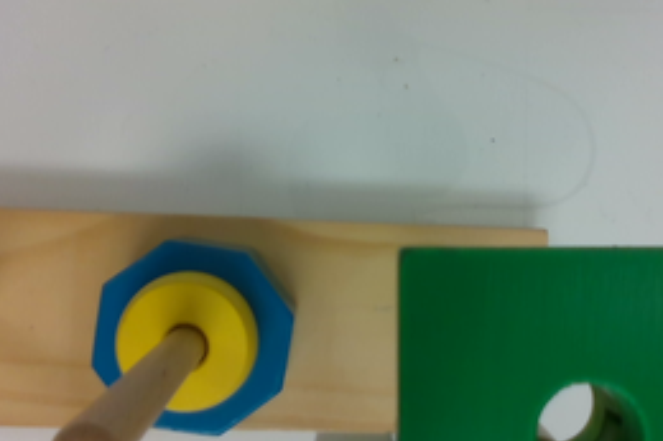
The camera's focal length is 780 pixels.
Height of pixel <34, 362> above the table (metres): 0.019
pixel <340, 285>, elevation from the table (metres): 0.020
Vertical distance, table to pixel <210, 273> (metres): 0.052
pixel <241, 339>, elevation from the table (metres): 0.068
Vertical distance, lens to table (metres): 0.336
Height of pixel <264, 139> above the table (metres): 0.000
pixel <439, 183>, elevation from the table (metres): 0.000
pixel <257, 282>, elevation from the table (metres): 0.049
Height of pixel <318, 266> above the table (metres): 0.020
